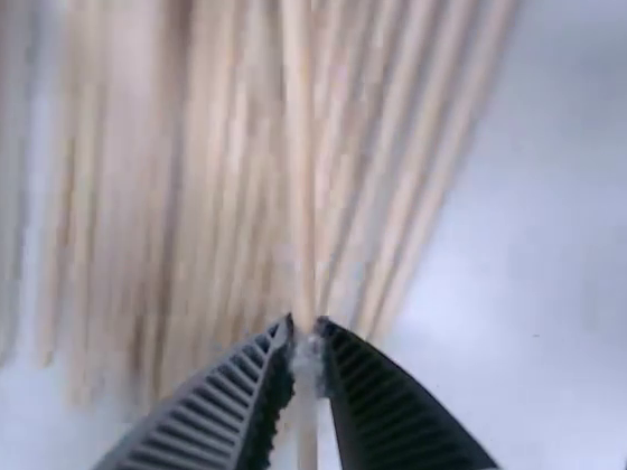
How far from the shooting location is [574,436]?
0.175m

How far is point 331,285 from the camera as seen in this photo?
15.5 cm

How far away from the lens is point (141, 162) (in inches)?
5.67

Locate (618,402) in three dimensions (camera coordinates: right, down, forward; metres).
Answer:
(0.103, 0.057, 0.168)

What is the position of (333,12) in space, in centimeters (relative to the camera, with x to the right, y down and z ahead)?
(0.5, -5.4, 12.5)

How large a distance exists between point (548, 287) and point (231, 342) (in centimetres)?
10.1

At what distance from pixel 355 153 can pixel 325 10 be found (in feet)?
0.120

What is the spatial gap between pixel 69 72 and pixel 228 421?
3.92 inches

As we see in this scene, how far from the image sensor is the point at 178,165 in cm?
14.4

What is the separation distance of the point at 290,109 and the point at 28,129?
0.072m

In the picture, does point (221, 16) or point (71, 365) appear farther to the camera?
point (71, 365)

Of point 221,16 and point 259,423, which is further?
point 221,16

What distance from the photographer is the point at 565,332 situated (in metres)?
0.159

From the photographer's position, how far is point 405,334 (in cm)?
16.3

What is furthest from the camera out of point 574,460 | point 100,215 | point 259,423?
point 574,460

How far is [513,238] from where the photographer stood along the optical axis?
0.147 metres

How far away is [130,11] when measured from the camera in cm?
12.8

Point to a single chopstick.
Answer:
(297, 143)
